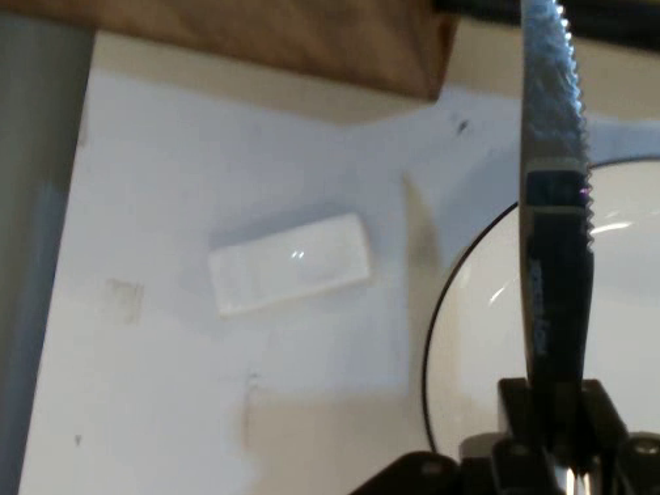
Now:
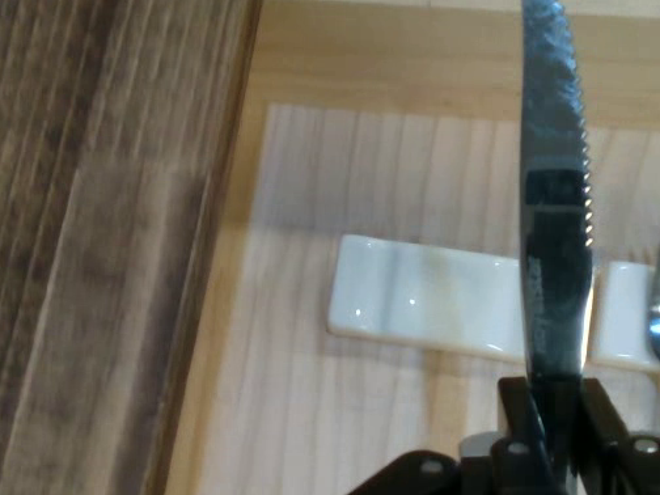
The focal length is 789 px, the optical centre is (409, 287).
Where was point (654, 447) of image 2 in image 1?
on the gripper
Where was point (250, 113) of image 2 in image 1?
out of view
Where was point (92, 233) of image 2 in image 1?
out of view
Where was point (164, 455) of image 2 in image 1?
out of view
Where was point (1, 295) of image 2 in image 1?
out of view
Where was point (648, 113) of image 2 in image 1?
out of view
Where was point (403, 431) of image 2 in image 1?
out of view
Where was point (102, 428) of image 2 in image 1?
out of view
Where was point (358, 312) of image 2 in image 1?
out of view
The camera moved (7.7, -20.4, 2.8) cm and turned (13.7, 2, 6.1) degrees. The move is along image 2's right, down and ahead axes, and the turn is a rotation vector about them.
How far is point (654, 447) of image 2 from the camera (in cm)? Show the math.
Same point in image 1: it moves with the camera, so can't triangulate
Depth ≈ 13.9 cm
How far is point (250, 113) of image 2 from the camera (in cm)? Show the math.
Same point in image 1: out of view, so can't triangulate
Depth ≈ 40.5 cm
